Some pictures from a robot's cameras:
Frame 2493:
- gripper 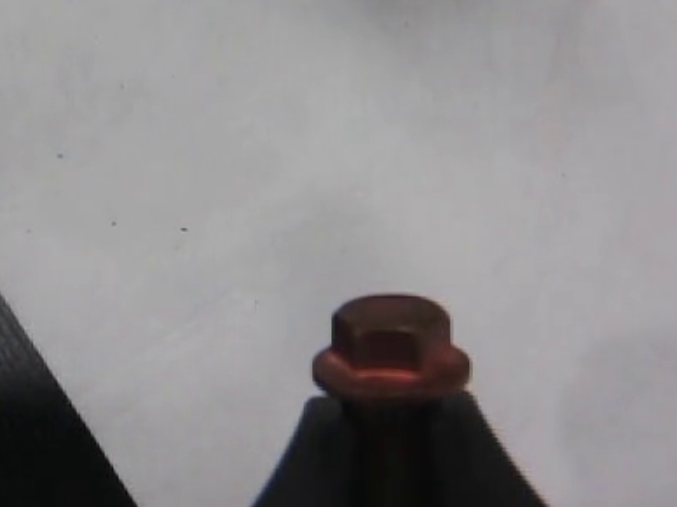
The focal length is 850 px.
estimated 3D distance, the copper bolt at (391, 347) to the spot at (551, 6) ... 0.254 m
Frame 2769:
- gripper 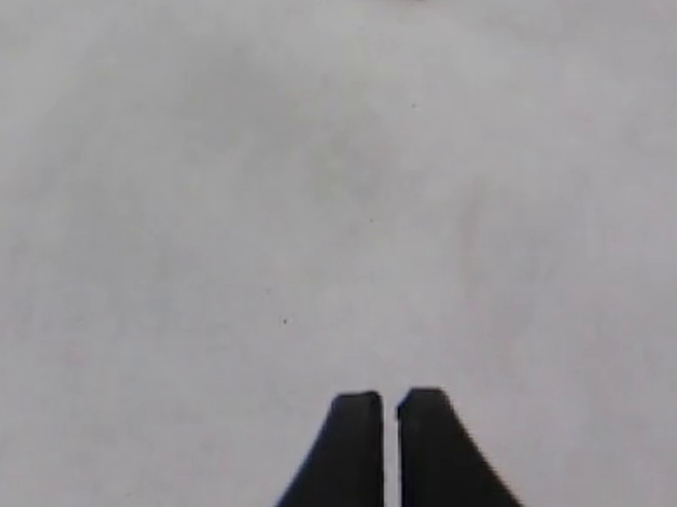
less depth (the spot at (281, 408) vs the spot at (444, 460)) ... the spot at (444, 460)
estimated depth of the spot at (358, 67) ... 0.407 m
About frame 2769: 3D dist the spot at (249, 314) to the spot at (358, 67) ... 0.129 m
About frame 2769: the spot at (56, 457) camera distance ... 0.369 m
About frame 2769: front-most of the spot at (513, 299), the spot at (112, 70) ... the spot at (513, 299)
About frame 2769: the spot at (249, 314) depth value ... 0.374 m
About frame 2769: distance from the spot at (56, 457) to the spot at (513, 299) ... 0.199 m
